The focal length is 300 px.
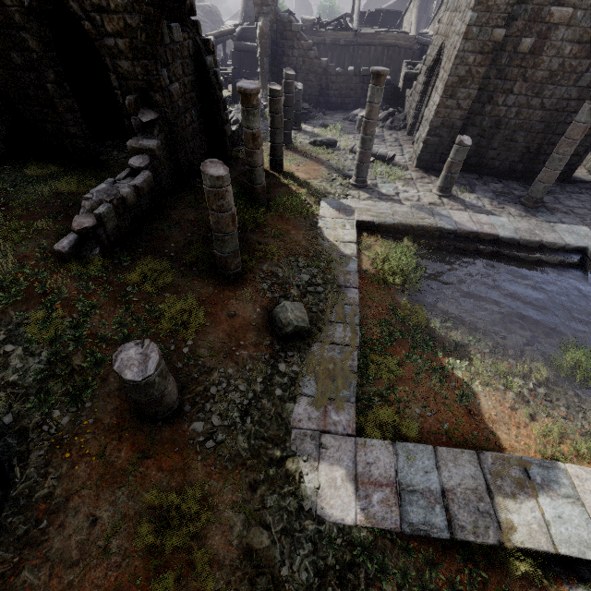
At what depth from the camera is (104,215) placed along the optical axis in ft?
20.2

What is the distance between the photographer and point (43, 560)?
3514 mm

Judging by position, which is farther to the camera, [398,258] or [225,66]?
[225,66]

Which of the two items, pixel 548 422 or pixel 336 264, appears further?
pixel 336 264

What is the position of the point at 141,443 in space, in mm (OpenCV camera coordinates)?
(-2345, 2261, 4508)

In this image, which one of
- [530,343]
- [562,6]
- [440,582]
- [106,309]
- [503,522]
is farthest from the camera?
[562,6]

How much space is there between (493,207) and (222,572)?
45.2ft

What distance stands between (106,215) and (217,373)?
4063mm

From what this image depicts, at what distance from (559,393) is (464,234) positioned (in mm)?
5474

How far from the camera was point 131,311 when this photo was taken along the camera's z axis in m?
5.82

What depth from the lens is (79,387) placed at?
15.8ft

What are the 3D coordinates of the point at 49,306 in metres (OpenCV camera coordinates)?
(-4.47, 0.19, 5.36)

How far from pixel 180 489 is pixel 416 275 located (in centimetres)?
751

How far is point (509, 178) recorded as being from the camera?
13945mm

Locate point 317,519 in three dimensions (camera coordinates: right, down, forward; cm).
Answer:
(32, 328, 433)

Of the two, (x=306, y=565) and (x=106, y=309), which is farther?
(x=106, y=309)

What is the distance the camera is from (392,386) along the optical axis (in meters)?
6.09

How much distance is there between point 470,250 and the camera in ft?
32.7

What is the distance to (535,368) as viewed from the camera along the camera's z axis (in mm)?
6688

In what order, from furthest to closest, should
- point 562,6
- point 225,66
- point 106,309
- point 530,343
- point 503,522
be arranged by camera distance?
point 225,66, point 562,6, point 530,343, point 106,309, point 503,522

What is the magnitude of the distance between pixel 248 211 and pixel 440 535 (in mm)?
7762

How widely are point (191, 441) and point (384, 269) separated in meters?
6.57

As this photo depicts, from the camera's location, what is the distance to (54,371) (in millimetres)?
4836
